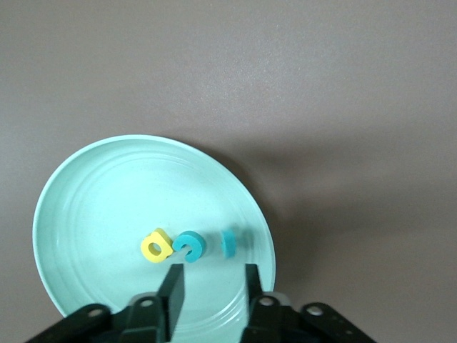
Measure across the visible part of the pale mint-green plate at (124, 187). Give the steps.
Actual size ≈ 18.9 cm
Opposite edges: (36, 207), (274, 265)
Size in the image = √((274 - 36)² + (265 - 207)²) = 245 px
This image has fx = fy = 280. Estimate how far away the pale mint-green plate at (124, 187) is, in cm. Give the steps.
Depth = focal length · actual size / size in the image = 280 · 18.9 / 245 = 21.6 cm
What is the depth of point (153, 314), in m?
0.108
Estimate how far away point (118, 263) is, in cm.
23.9
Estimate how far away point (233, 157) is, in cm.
21.6
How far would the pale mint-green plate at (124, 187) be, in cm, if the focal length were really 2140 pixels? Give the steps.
Depth = focal length · actual size / size in the image = 2140 · 18.9 / 245 = 165.1 cm
